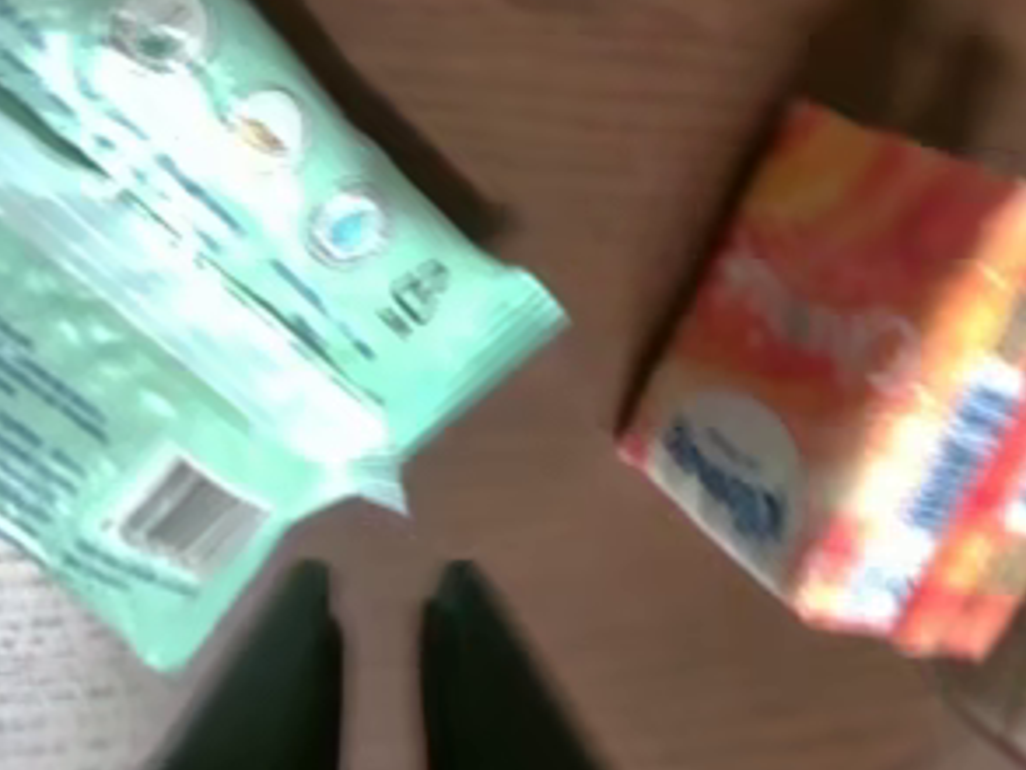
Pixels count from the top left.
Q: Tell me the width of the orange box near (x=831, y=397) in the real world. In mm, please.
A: roughly 52 mm
